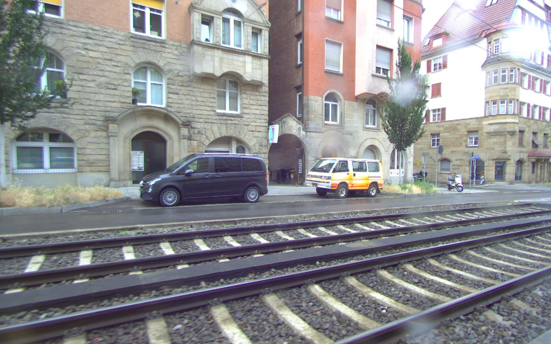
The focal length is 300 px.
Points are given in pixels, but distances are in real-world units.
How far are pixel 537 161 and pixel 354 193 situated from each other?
36.4 m

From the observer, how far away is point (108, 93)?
531 inches

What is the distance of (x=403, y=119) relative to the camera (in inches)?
702

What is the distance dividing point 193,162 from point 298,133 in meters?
9.30

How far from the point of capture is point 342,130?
20.8m

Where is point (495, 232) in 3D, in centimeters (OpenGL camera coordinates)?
(576, -151, -775)

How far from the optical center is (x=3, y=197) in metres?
8.39

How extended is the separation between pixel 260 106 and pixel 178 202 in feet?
28.0

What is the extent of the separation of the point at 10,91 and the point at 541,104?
168 ft

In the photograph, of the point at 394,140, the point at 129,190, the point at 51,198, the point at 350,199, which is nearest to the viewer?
the point at 51,198

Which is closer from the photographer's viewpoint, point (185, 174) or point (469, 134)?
point (185, 174)

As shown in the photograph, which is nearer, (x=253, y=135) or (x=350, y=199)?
(x=350, y=199)

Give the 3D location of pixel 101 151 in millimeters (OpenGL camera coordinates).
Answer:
(-7847, 879, -13449)

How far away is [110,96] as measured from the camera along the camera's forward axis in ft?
44.5

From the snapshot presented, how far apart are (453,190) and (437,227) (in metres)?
13.3

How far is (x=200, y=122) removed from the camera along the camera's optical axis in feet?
51.3

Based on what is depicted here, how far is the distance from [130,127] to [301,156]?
10.1m

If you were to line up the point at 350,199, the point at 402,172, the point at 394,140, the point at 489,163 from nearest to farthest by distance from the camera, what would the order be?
the point at 350,199, the point at 394,140, the point at 402,172, the point at 489,163

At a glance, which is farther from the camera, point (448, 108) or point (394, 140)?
point (448, 108)

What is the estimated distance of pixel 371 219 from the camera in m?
8.82

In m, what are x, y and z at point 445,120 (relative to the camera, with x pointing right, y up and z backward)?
(21.98, 6.47, -38.39)

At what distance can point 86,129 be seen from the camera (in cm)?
1315

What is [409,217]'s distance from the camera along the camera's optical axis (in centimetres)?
961
